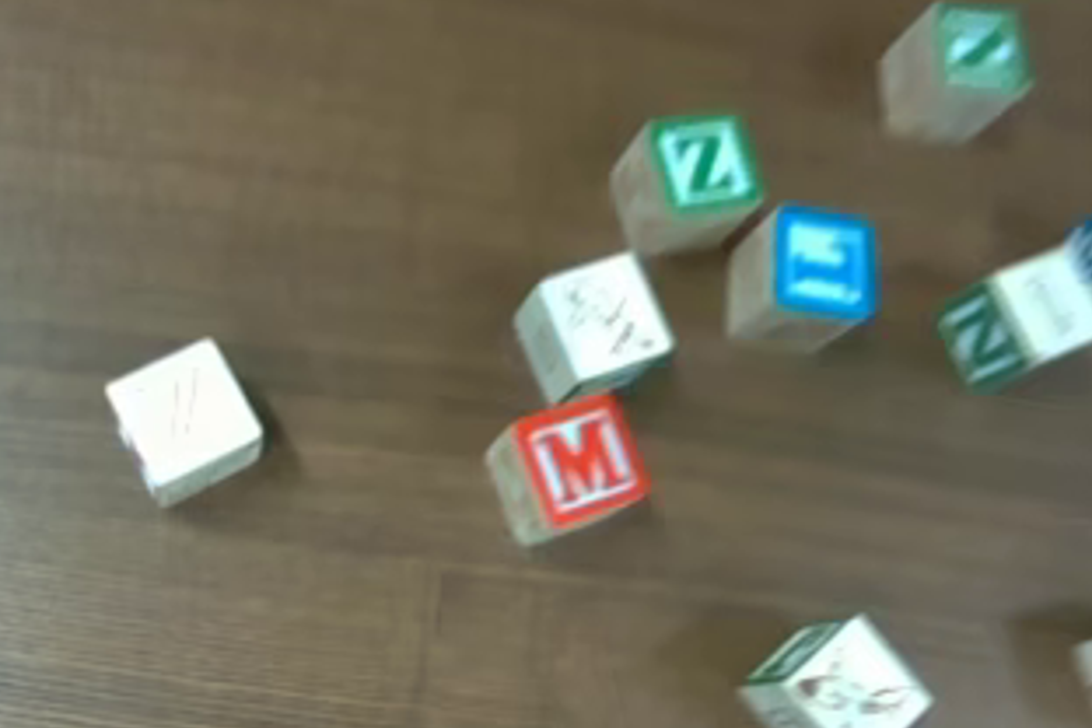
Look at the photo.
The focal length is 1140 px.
If the arm adds an item to the right end of the row formed by the pale wooden cube located at column 831, row 694 and the cream cube located at column 589, row 320, which one does it go next to, the cream cube located at column 589, row 320 or the pale wooden cube located at column 831, row 694?
Answer: the pale wooden cube
The arm sets a ruler down so it separates the cream cube located at column 589, row 320 from the pale wooden cube located at column 831, row 694. Which side of the ruler is the cream cube located at column 589, row 320 on in the image, left or right?
Answer: left
